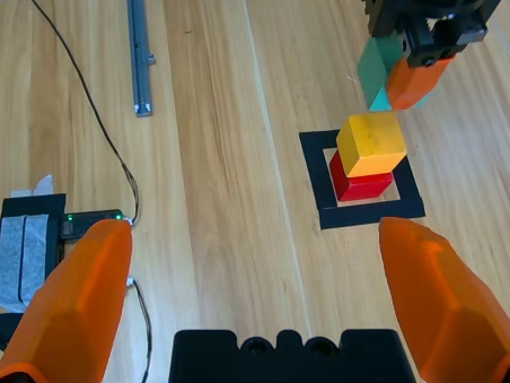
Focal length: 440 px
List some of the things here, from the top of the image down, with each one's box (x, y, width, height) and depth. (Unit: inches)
1. yellow block: [337, 112, 70, 65], 13.8 in
2. black square frame: [299, 130, 126, 99], 16.5 in
3. red block: [329, 150, 64, 52], 15.5 in

